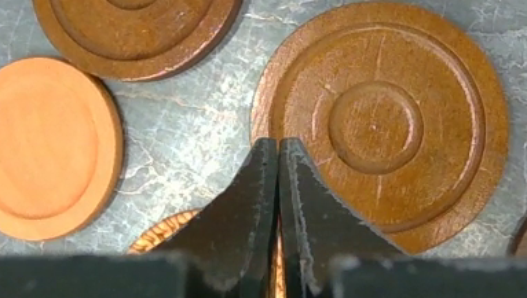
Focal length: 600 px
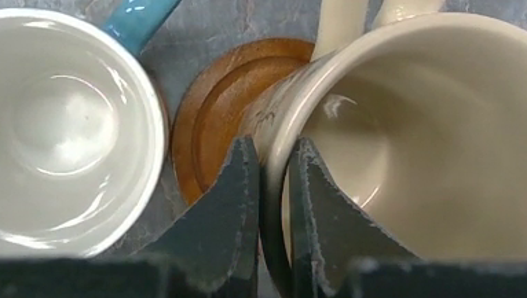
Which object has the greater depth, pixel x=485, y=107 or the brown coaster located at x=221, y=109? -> the brown coaster located at x=221, y=109
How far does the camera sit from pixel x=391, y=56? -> 168 millimeters
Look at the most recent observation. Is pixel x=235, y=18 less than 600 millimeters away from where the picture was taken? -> yes
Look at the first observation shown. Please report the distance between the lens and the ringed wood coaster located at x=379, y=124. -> 256 millimeters
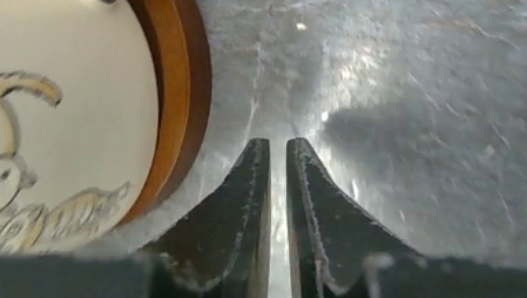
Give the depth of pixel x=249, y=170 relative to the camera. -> 117 millimeters
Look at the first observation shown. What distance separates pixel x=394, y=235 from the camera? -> 253 millimeters
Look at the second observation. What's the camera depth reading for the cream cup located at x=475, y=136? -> 176 millimeters
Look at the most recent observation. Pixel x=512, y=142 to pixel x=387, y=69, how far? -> 36 millimeters
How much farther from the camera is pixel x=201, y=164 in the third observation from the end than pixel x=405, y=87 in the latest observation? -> 130 millimeters
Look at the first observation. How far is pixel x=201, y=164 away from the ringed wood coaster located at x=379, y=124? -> 85 millimeters
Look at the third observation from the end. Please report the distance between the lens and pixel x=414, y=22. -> 247 millimeters
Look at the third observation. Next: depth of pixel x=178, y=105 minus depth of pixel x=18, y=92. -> 42 millimeters
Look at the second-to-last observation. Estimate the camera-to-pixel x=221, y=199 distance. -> 103 millimeters
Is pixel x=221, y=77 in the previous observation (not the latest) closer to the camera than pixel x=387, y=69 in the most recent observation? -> no
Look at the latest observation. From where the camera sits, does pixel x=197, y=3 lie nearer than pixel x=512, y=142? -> no
